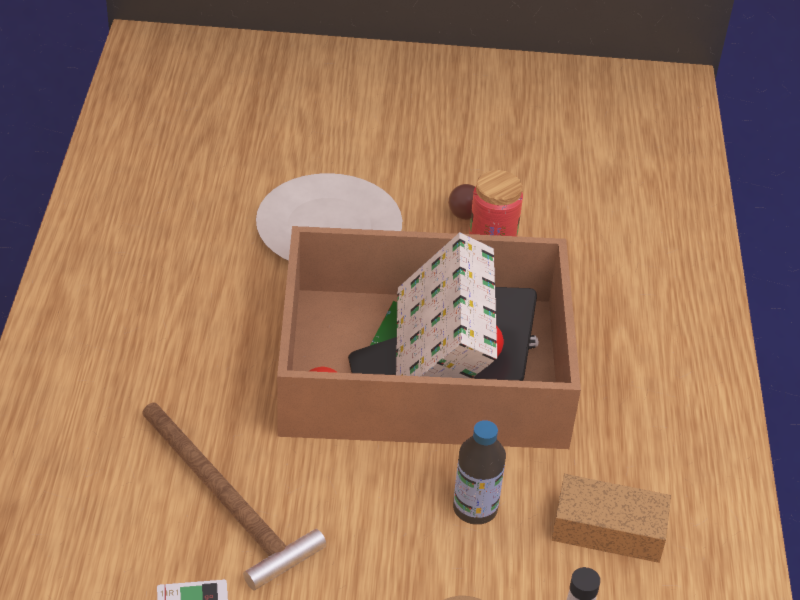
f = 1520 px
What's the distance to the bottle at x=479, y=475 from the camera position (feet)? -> 6.3 feet
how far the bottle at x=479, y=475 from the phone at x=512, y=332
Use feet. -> 1.1 feet
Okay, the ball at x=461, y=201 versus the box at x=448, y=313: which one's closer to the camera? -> the box
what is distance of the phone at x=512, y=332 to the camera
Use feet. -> 7.2 feet
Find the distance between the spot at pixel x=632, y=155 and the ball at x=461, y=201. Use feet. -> 1.2 feet
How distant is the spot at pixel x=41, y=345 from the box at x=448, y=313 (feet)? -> 2.0 feet
